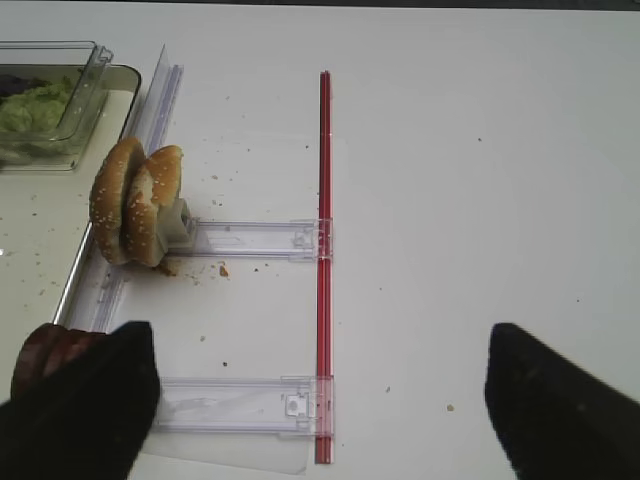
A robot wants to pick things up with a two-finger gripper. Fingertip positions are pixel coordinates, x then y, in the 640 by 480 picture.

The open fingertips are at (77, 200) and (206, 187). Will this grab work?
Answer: Yes

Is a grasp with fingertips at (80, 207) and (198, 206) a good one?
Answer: Yes

